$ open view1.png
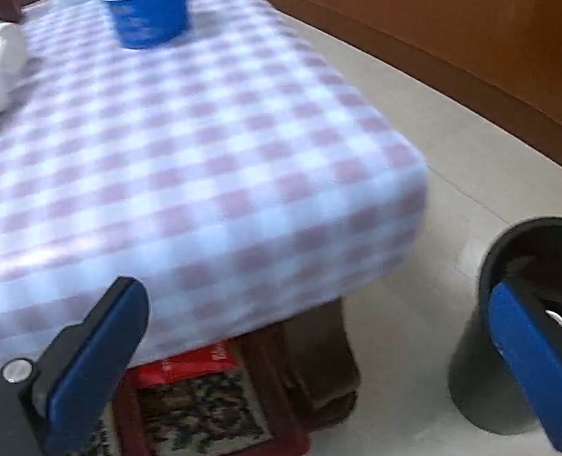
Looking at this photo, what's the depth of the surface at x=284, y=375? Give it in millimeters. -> 471 mm
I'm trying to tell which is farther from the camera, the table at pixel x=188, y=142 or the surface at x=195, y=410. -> the surface at x=195, y=410
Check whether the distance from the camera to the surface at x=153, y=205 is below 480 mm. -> yes
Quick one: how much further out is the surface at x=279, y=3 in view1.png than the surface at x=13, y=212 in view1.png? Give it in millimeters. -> 1265 mm
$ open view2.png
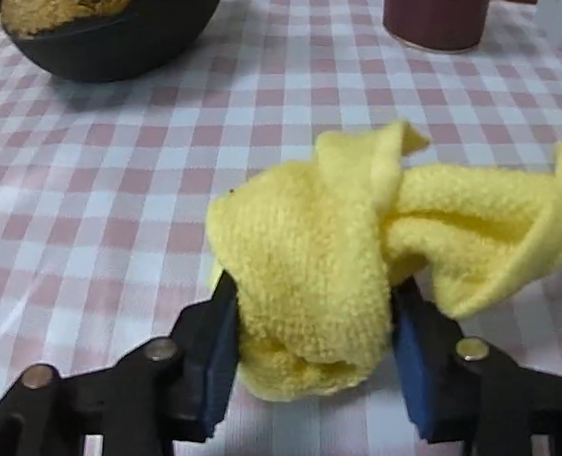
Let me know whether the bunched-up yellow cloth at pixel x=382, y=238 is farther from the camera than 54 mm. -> yes
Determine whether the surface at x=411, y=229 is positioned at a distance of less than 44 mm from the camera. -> no
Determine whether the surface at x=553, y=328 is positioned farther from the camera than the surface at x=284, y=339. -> yes
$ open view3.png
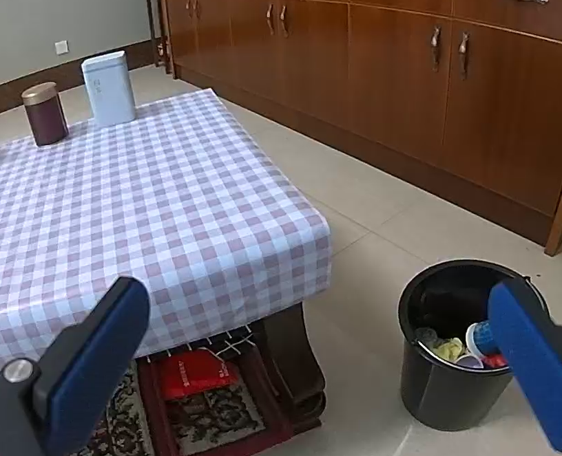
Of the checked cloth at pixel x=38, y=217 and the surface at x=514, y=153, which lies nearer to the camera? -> the checked cloth at pixel x=38, y=217
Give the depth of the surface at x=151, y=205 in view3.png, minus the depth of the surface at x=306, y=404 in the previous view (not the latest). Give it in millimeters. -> 366 mm
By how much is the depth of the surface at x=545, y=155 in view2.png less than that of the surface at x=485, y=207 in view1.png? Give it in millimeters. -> 603 mm
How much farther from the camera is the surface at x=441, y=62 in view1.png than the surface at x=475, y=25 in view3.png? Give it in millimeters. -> 131 mm
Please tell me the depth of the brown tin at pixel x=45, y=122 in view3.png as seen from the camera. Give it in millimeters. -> 655 mm
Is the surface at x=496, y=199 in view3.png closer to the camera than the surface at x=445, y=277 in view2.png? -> no
